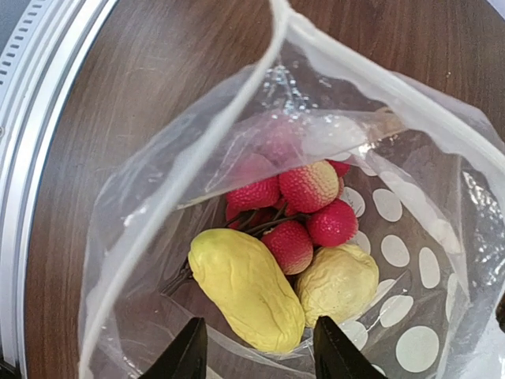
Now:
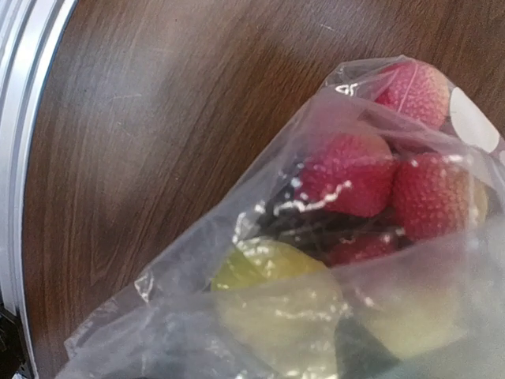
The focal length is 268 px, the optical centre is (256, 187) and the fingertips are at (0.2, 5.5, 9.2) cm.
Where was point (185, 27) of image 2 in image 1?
[140, 119]
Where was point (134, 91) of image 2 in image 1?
[111, 165]
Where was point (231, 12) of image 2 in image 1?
[168, 105]
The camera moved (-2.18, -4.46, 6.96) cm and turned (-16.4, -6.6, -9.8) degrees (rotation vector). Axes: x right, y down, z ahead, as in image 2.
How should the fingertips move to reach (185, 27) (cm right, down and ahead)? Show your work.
In image 1: (140, 119)
Lens distortion: too large to triangulate
Depth by eye ≈ 13.4 cm
Right of the camera ≈ -4.1 cm
Down from the camera ≈ -9.4 cm
From the fingertips = (right, down, depth) - fingertips = (-4.1, -9.4, 13.4) - (0.2, 5.5, 9.2) = (-4.3, -14.9, 4.2) cm
Between the fingers? no
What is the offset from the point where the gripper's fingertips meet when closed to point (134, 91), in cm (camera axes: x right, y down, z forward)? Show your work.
In image 1: (111, 165)
Lens distortion: too large to triangulate
Depth by eye ≈ 14.6 cm
Right of the camera ≈ -7.5 cm
Down from the camera ≈ -5.9 cm
From the fingertips = (right, down, depth) - fingertips = (-7.5, -5.9, 14.6) - (0.2, 5.5, 9.2) = (-7.7, -11.4, 5.4) cm
Between the fingers? no
